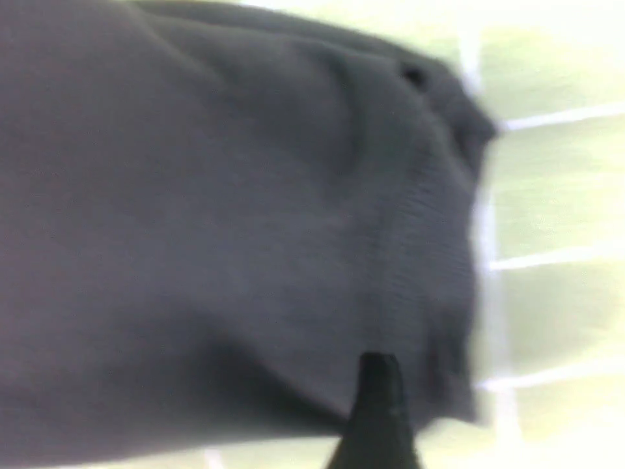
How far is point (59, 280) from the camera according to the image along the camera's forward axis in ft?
0.491

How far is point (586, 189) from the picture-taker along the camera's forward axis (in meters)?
0.155

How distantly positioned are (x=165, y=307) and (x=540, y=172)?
0.103 metres

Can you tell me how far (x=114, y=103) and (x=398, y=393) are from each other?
0.092m

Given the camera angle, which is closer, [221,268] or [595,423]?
[221,268]

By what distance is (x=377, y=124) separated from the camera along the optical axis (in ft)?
0.472

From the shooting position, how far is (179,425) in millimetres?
168

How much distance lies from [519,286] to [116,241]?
109mm

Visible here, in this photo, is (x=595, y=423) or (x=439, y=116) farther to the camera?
(x=595, y=423)

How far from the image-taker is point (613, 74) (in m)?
0.145

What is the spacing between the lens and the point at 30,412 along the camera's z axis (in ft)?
0.525

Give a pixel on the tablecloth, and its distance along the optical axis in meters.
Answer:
[562, 195], 0.156 meters

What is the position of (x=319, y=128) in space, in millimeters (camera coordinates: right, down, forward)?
(2, -26, 144)

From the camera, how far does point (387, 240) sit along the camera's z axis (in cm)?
15.1

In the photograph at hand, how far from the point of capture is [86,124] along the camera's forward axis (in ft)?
0.456

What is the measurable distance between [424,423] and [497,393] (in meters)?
0.024

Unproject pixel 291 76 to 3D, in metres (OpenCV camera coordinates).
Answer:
(-0.005, -0.037, 0.139)

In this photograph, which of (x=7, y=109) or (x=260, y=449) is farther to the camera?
(x=260, y=449)
